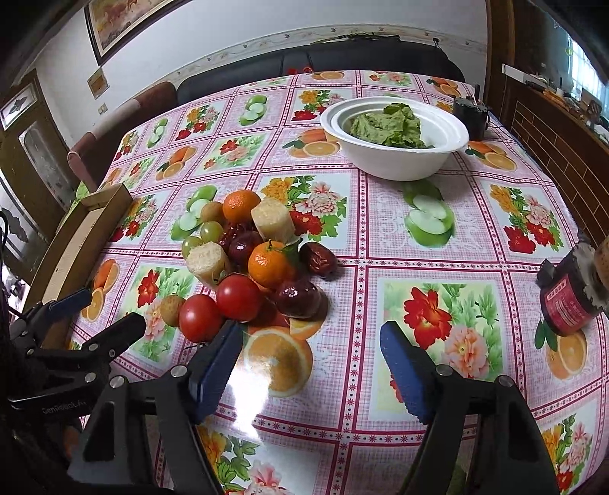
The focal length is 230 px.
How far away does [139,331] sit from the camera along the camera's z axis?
124 millimetres

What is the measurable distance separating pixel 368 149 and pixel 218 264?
15.0cm

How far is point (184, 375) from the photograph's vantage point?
0.217ft

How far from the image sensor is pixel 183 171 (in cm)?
30.9

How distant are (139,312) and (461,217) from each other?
0.318m

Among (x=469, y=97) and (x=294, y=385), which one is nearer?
(x=294, y=385)

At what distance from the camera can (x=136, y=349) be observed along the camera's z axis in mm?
157

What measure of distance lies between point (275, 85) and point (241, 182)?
27.1 centimetres

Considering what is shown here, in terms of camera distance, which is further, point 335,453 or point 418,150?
point 418,150

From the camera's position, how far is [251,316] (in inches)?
5.86

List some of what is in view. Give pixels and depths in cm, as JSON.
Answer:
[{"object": "counter", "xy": [418, 243], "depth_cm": 17.6}, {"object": "mandarin", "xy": [268, 263], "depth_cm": 15.2}, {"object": "small brown kiwi-like fruit", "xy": [171, 310], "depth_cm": 15.1}, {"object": "wrinkled red date", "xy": [319, 257], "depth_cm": 16.3}]

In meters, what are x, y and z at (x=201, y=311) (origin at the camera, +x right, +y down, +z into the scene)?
(-0.072, 0.033, 0.141)

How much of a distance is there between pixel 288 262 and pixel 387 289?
0.072 m

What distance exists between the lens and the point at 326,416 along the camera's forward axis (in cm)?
11.7

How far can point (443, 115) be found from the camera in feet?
0.636

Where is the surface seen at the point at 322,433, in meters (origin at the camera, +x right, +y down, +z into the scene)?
(0.007, 0.101, 0.111)

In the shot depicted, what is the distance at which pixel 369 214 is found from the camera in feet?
0.660

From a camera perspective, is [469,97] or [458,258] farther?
[469,97]
